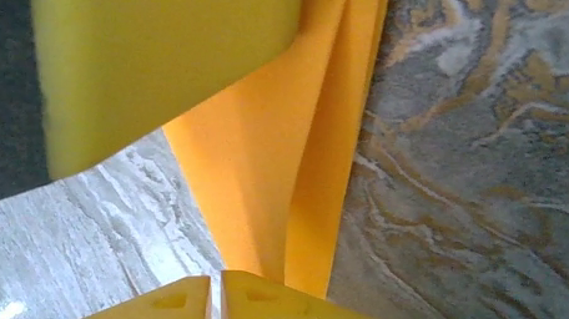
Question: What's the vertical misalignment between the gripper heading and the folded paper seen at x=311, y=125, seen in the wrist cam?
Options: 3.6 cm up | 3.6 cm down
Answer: 3.6 cm up

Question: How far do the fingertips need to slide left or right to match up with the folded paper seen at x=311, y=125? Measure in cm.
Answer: 1.5 cm to the right.

